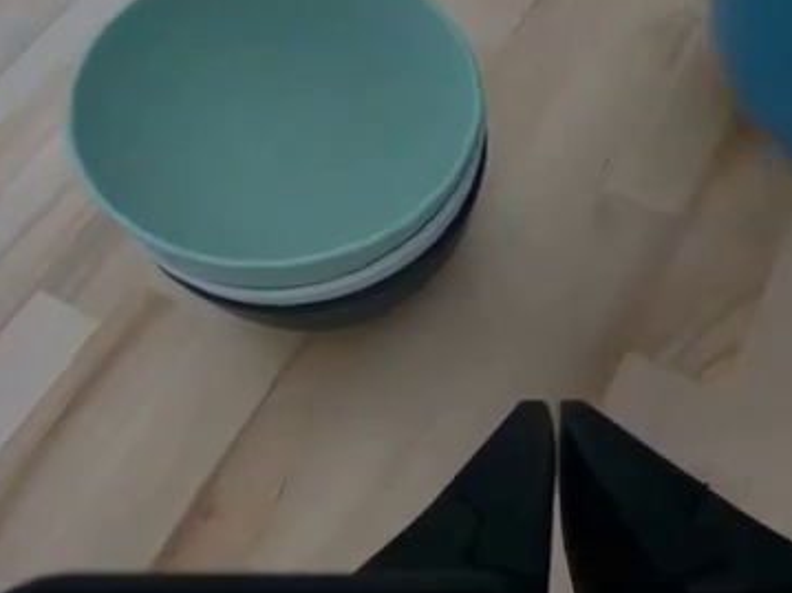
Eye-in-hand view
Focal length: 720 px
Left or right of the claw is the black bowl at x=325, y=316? Left.
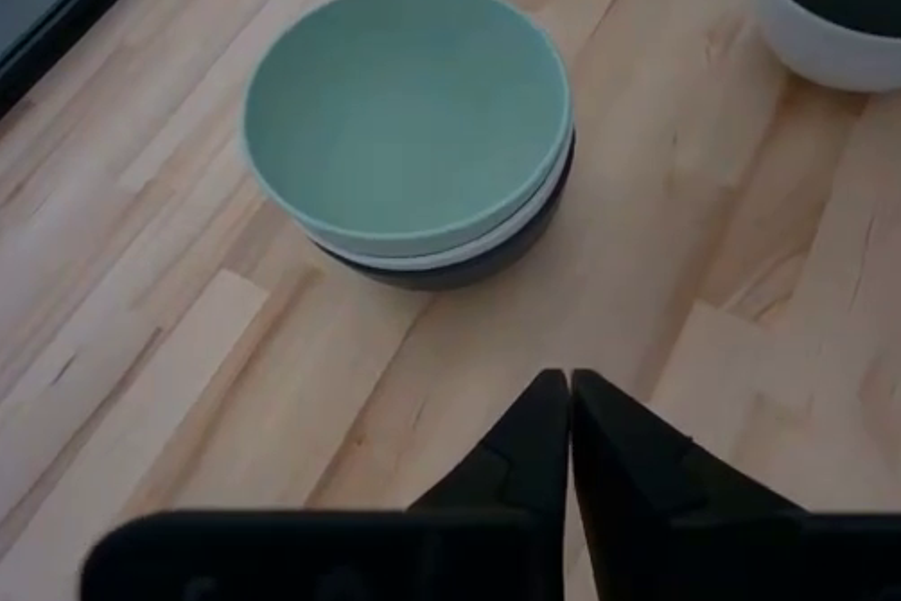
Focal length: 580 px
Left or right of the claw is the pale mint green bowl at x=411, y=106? Left.
